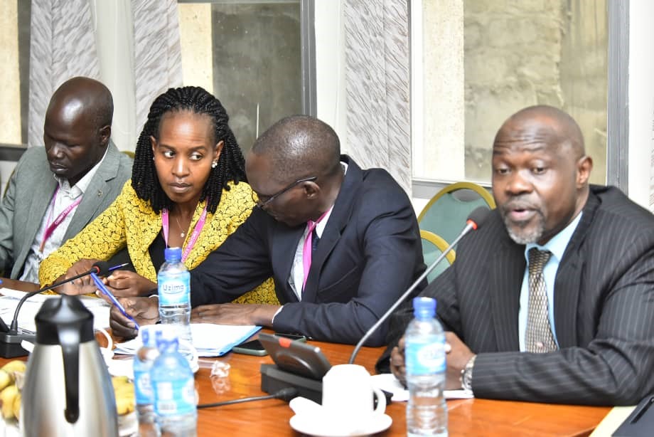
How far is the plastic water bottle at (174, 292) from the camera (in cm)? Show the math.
Edges: (178, 247), (181, 349)
Physical size ≈ 16.8 cm
Size in the image = √((181 − 178)² + (349 − 247)²) = 102 px
Focal length ≈ 2390 px
Depth = focal length × physical size ÷ size in the image = 2390 × 16.8 ÷ 102 = 393.6 cm
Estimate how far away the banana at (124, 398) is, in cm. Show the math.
Edges: (120, 376), (126, 414)
Physical size ≈ 5.9 cm
Size in the image = √((126 − 120)² + (414 − 376)²) = 38 px
Depth = focal length × physical size ÷ size in the image = 2390 × 5.9 ÷ 38 = 371.1 cm
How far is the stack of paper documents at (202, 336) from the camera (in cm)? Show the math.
Edges: (114, 351), (260, 328)
Physical size ≈ 25.1 cm
Size in the image = √((260 − 114)² + (351 − 328)²) = 148 px
Depth = focal length × physical size ÷ size in the image = 2390 × 25.1 ÷ 148 = 405.3 cm
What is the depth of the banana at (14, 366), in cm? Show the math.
Edges: (0, 368), (26, 365)
Physical size ≈ 4.1 cm
Size in the image = √((26 − 0)² + (368 − 365)²) = 26 px
Depth = focal length × physical size ÷ size in the image = 2390 × 4.1 ÷ 26 = 376.9 cm
